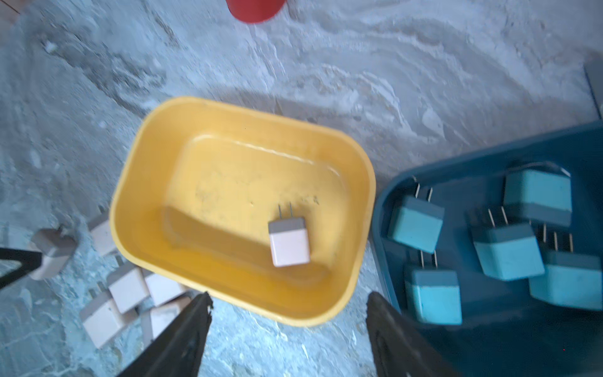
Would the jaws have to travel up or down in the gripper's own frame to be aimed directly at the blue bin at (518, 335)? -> down
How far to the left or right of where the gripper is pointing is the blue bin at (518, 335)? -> right 0.221 meters
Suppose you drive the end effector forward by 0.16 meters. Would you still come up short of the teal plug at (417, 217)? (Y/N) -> N
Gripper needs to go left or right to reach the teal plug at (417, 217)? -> right
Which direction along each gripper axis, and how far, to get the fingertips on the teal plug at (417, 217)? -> right 0.124 meters, down 0.033 meters and forward 0.116 meters
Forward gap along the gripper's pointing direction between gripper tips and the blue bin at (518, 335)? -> 0.064 meters
